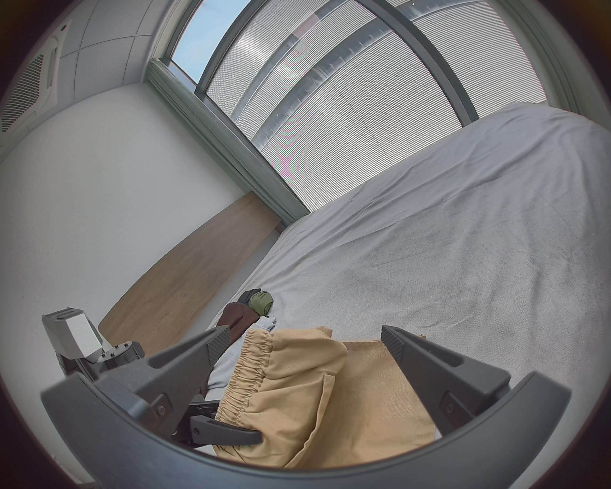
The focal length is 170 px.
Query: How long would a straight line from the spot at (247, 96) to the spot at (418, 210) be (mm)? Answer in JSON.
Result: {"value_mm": 1490}
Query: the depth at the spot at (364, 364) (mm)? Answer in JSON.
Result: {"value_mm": 192}
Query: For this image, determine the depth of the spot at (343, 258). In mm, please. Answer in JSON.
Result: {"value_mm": 483}
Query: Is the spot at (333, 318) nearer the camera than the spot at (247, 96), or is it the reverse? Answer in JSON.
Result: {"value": "spot at (333, 318)"}
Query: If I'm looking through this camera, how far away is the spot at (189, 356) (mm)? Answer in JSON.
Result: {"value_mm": 51}
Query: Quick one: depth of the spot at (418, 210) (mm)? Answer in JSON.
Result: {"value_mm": 395}
